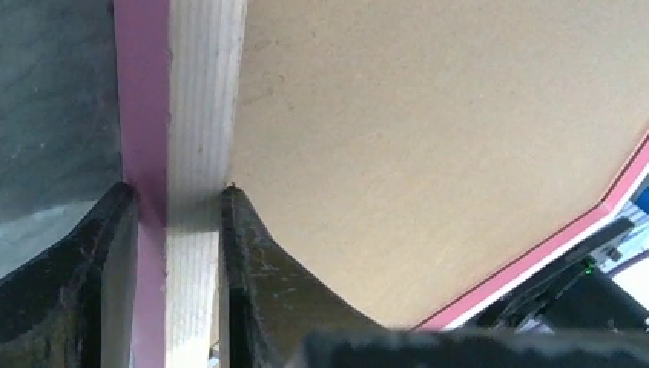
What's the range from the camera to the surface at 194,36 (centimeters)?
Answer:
10.8
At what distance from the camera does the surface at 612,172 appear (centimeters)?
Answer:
43.8
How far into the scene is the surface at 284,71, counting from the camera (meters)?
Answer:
0.155
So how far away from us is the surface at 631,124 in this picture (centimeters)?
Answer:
39.0
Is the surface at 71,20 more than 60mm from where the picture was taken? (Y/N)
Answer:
Y
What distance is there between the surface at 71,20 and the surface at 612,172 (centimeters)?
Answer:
39.5
